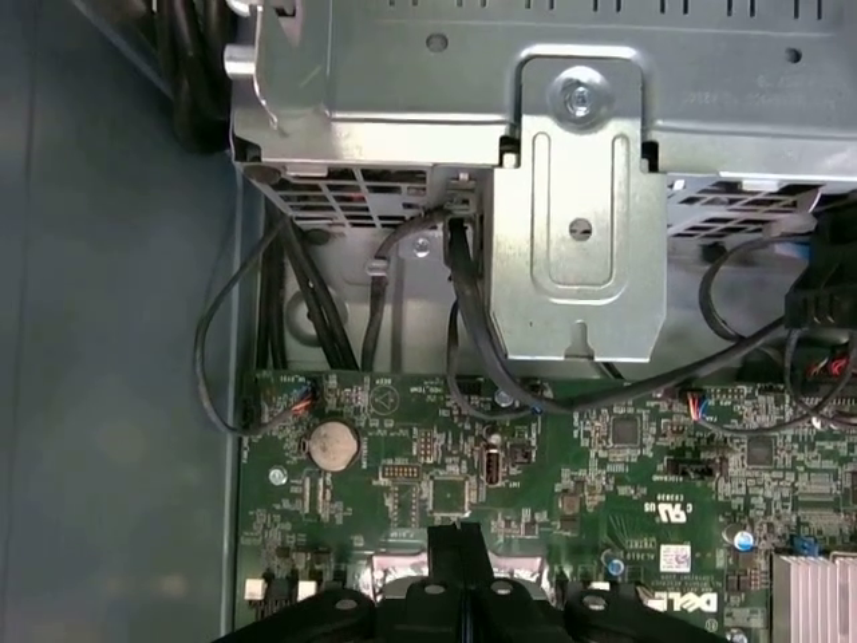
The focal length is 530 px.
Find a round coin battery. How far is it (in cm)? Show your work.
Position in the image: (332, 444)
Endpoints: (315, 427), (350, 463)
Size in the image = √((350 − 315)² + (463 − 427)²) = 50 px
True size ≈ 2.0 cm
Distance = focal length × true size / size in the image = 530 × 2.0 / 50 = 21.2 cm
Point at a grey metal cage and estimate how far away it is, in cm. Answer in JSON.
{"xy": [576, 216], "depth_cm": 14.5}
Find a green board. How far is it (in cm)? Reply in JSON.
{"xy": [442, 457], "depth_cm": 22.4}
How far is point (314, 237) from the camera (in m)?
0.240
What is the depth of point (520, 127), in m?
0.147
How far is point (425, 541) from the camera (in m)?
0.222
